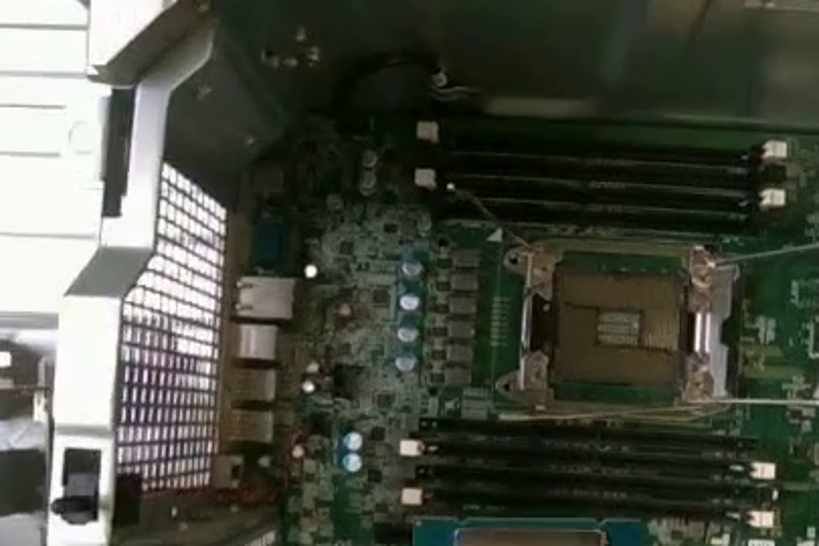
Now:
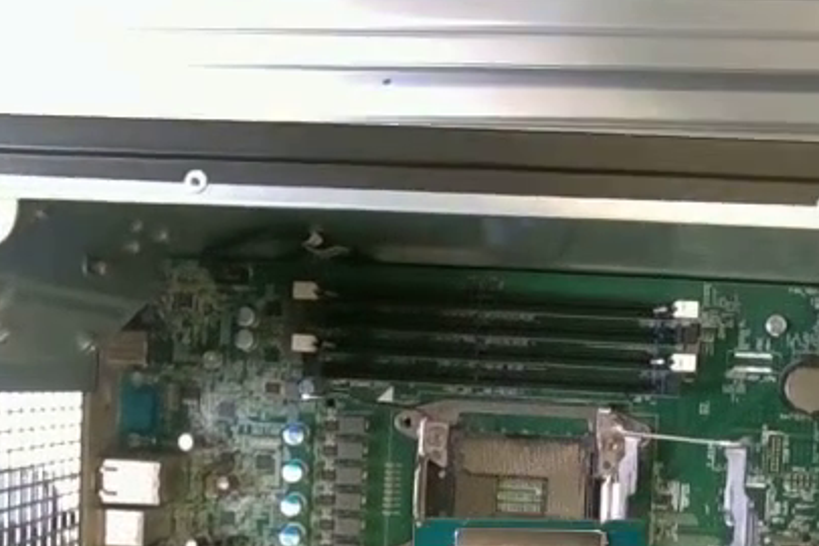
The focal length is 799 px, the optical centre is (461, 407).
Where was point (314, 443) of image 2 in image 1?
[428, 279]
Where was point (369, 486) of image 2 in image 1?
[477, 319]
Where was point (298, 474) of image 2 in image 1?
[414, 303]
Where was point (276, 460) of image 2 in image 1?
[391, 294]
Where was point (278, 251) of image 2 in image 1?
[398, 101]
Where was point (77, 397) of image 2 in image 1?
[223, 212]
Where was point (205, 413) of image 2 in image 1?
[326, 251]
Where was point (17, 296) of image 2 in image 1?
[224, 52]
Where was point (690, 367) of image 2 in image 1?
[780, 201]
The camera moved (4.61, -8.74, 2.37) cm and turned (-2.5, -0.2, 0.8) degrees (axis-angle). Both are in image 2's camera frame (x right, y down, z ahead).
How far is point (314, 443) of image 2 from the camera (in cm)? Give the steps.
In image 1: (428, 279)
Lens distortion: small
Without the rotation = (428, 279) rotated by (2.5, 0.2, -0.8) degrees = (428, 243)
Disparity in y = 243 - 443 = -200 px
Pixels from centre = 243 - 407 = -164 px
Depth = (focal length * move down - pixels from centre * move ahead) / disparity = (799 * (-8.74) - (-164) * 2.37) / (-200) = (-6983.26 - (-388.68)) / (-200) = -6594.58 / (-200) = 33.0 cm
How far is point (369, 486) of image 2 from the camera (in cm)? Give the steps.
In image 1: (477, 319)
Lens distortion: small
Without the rotation = (477, 319) rotated by (2.5, 0.2, -0.8) degrees = (478, 283)
Disparity in y = 283 - 486 = -203 px
Pixels from centre = 283 - 407 = -124 px
Depth = (focal length * move down - pixels from centre * move ahead) / disparity = (799 * (-8.74) - (-124) * 2.37) / (-203) = (-6983.26 - (-293.88)) / (-203) = -6689.38 / (-203) = 33.0 cm
